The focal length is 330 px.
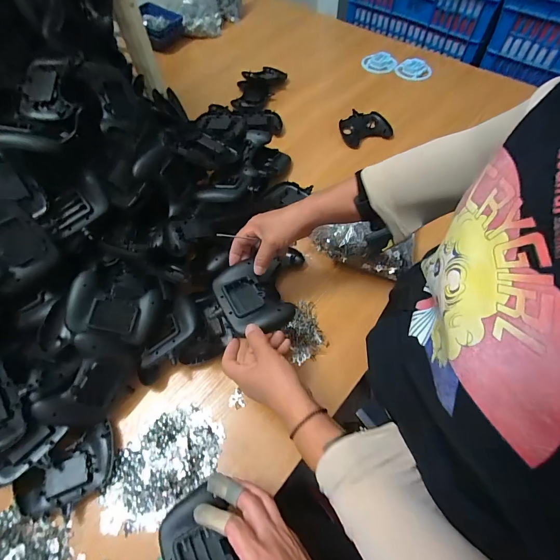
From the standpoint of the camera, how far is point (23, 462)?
426 mm

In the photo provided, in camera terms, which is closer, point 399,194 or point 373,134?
point 399,194

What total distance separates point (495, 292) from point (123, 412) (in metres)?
0.507

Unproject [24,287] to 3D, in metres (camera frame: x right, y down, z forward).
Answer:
(-0.353, 0.010, 0.453)

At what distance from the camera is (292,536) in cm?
33.7

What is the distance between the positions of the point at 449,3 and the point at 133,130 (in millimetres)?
1260

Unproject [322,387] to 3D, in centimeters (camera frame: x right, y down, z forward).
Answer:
(6.5, 16.2, 49.6)

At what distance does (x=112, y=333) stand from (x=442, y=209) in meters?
0.464

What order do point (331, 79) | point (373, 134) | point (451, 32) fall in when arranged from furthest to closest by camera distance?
point (451, 32) → point (331, 79) → point (373, 134)

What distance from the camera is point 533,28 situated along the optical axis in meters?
1.041

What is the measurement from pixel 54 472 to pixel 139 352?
18.6 cm

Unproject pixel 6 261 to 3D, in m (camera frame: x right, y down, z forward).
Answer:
(-0.364, -0.025, 0.436)

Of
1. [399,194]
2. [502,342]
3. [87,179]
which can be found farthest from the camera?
[87,179]

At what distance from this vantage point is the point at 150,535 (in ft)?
1.350

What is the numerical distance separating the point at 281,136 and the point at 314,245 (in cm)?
35.2

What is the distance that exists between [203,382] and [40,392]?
211 mm

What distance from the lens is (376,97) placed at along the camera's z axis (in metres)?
0.911

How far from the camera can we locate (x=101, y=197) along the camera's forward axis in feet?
1.685

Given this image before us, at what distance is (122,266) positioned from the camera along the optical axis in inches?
22.01

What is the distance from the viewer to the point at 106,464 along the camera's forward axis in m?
0.444

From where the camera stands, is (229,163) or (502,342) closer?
(502,342)

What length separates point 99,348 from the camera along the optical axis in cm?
44.5

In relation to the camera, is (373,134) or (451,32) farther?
(451,32)
